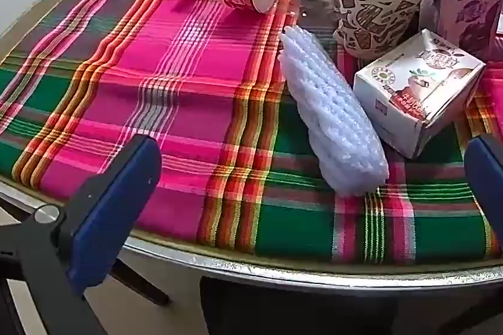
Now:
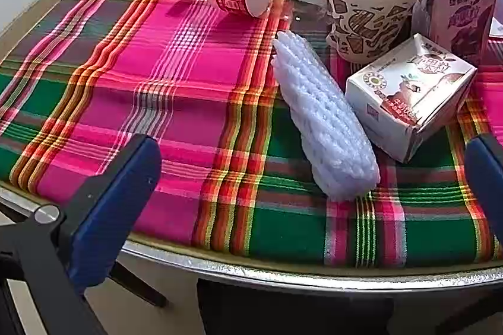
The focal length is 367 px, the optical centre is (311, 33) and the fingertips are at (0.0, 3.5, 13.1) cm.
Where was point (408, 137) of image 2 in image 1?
[417, 132]
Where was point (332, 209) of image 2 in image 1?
[340, 205]
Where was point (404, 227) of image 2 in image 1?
[413, 224]
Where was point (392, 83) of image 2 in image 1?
[401, 78]
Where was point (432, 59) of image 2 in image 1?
[440, 54]
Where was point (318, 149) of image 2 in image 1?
[326, 143]
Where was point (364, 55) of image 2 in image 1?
[372, 50]
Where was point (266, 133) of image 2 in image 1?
[272, 129]
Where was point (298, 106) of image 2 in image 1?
[306, 101]
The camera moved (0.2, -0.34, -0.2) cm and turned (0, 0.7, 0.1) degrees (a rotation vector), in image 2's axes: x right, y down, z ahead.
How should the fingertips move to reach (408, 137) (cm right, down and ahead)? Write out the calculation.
In image 1: (417, 132)
Lens distortion: small
Without the rotation = (417, 132) rotated by (0, -0.7, -0.1) degrees = (412, 131)
Shift in y = 131 - 137 = -6 px, too small to triangulate
Estimated depth ≈ 18.1 cm
Right of the camera ≈ 5.1 cm
Down from the camera ≈ 5.5 cm
Offset = (right, down, depth) - fingertips = (5.1, 5.5, 18.1) - (0.0, 3.5, 13.1) = (5.1, 2.0, 5.0) cm
Between the fingers? no
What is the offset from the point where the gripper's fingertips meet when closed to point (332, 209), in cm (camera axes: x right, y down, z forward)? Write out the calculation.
In image 1: (340, 205)
Lens distortion: too large to triangulate
Estimated depth ≈ 16.9 cm
Right of the camera ≈ 1.1 cm
Down from the camera ≈ 8.8 cm
Offset = (right, down, depth) - fingertips = (1.1, 8.8, 16.9) - (0.0, 3.5, 13.1) = (1.1, 5.3, 3.8) cm
Between the fingers? no
